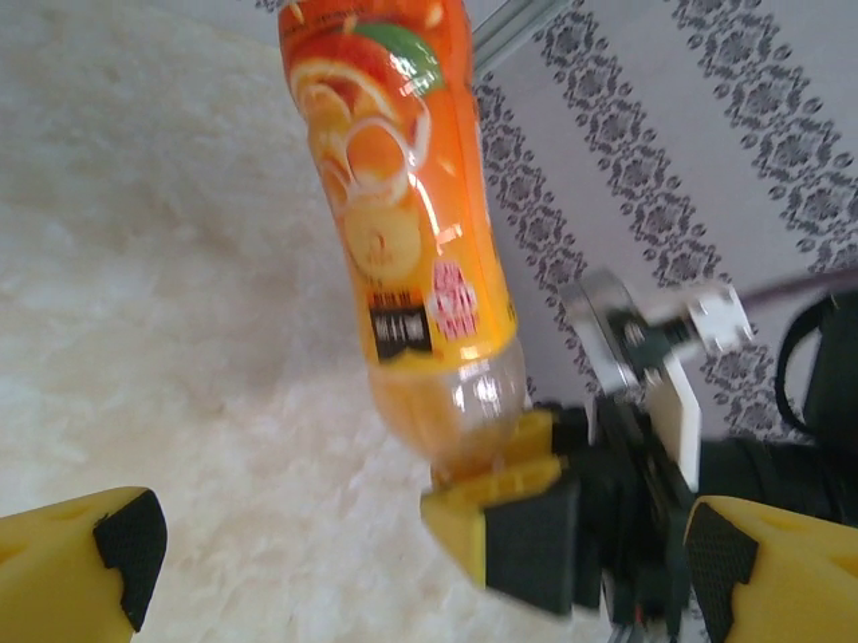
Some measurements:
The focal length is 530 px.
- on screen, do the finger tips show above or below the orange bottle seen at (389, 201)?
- Below.
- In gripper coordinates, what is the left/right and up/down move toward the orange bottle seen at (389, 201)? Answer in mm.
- Left by 11 mm, then up by 35 mm.
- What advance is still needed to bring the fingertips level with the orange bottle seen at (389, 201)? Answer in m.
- 0.095 m.
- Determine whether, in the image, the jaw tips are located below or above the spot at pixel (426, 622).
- Above.
